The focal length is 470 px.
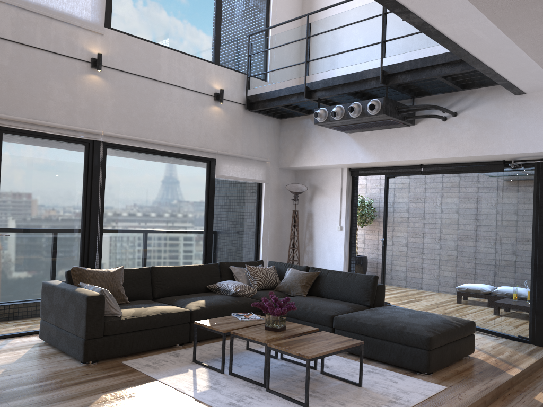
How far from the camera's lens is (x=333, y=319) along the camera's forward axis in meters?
4.61

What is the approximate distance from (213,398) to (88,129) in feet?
10.5

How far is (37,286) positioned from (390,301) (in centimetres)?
486

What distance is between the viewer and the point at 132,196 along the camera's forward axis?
18.2 ft

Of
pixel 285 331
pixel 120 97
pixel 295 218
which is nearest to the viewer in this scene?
pixel 285 331

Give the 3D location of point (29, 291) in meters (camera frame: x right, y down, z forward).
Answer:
(-2.44, 0.81, 4.75)

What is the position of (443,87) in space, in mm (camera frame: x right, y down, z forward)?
(1973, -1422, 5408)

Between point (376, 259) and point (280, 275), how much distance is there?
4549 mm

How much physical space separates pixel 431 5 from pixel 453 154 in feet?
8.79

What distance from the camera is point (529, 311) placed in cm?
526

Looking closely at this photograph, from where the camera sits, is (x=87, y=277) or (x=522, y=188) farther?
(x=522, y=188)

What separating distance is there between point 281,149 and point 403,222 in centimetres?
214

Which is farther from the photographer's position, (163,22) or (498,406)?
(163,22)

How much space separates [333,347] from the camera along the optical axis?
3420 mm

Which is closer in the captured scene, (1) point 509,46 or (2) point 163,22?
(1) point 509,46

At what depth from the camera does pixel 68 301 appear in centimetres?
408

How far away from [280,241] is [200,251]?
148cm

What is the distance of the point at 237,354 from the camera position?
434 centimetres

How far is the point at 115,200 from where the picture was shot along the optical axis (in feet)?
17.7

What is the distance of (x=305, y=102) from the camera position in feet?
20.5

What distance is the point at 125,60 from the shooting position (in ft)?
17.6

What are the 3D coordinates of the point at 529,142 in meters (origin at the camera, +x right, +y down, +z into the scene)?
(2.63, -0.69, 4.80)

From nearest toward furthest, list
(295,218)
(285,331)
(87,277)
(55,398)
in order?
1. (55,398)
2. (285,331)
3. (87,277)
4. (295,218)
